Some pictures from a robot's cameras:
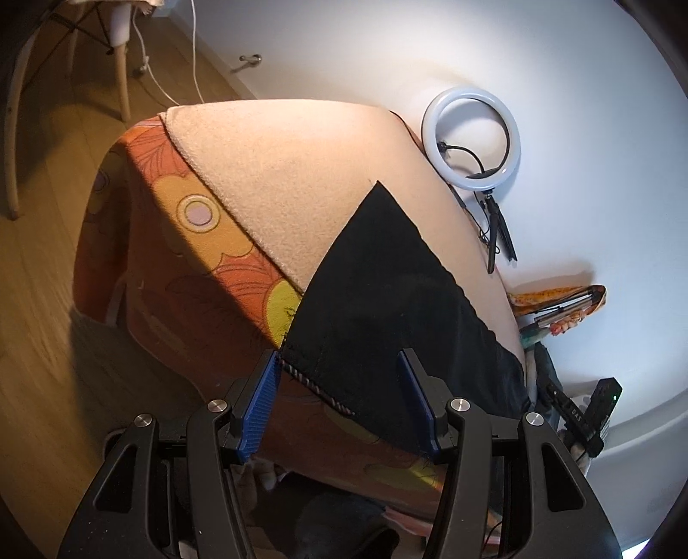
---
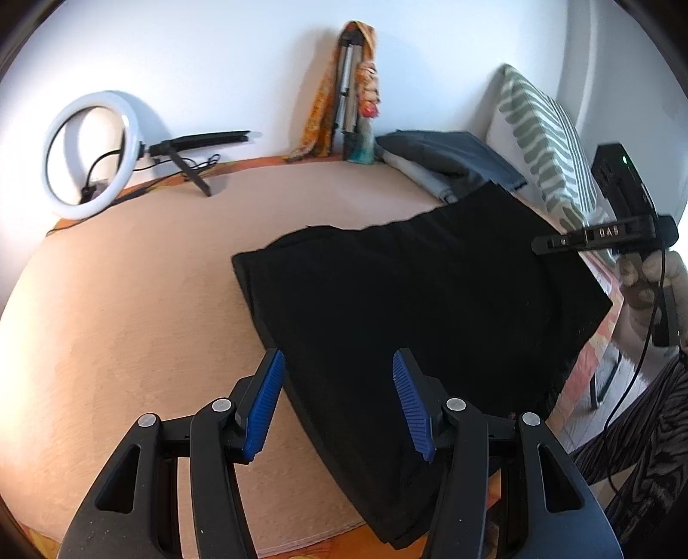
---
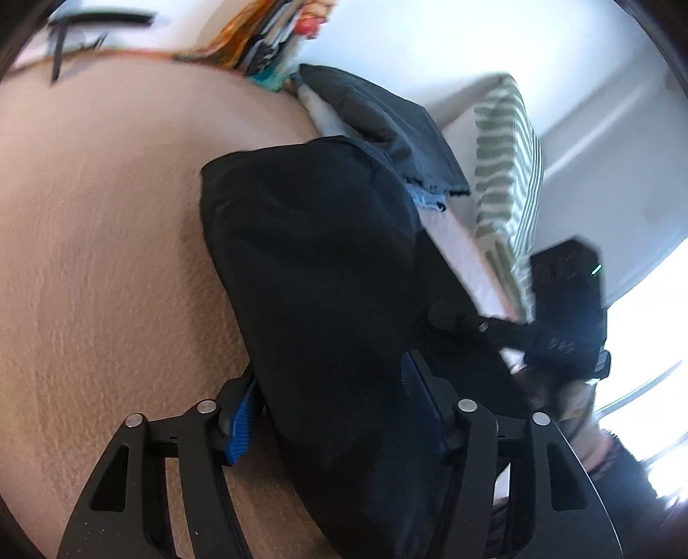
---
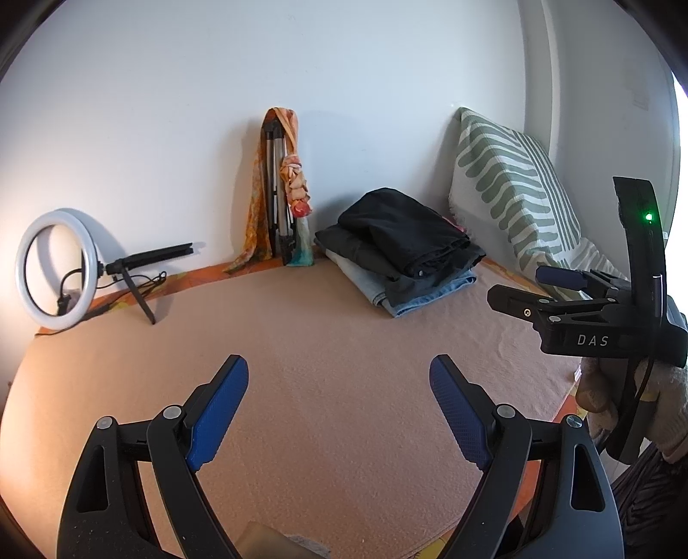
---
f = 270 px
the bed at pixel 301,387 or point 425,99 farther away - point 425,99
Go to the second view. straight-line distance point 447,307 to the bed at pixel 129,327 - 27.9 cm
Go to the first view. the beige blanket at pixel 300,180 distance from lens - 18.0 cm
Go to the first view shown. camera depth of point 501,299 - 53.8 cm
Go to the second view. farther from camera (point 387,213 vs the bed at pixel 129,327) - point 387,213
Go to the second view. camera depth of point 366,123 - 46.7 cm
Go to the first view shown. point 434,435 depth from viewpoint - 6.7 cm
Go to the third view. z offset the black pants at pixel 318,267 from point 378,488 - 4.1 cm
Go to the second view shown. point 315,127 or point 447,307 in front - point 447,307
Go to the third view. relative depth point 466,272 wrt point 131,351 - 30.0 cm
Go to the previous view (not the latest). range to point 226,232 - 12.1 cm
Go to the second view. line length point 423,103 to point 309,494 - 79.3 cm
